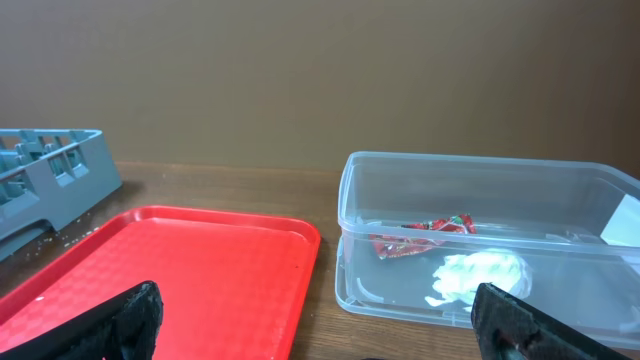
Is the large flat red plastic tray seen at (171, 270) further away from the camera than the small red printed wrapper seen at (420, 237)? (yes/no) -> yes
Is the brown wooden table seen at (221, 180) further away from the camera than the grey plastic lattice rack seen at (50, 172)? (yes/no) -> yes
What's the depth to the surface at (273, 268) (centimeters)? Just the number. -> 38.2
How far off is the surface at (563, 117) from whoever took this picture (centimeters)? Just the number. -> 52.6
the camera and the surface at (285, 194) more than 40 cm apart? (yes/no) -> yes
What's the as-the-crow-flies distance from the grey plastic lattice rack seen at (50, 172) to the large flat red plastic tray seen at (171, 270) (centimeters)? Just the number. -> 24.5
